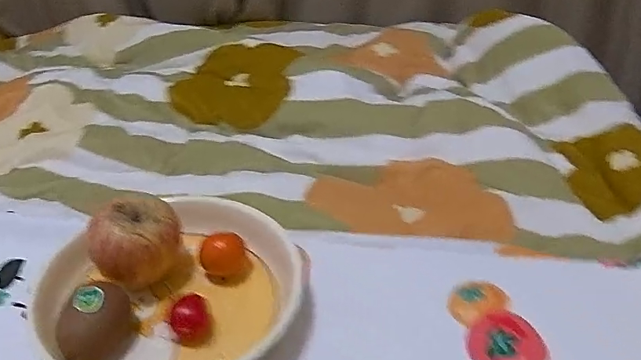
[request] Taking x to grow rightward, would the offset dx = x_object - x_centre for the apple be positive or negative?
[reply] Negative.
[request] With sorted(objs, key=lambda o: -o.x), would the kiwi appear before or after a detection at the image's centre column?
[reply] After.
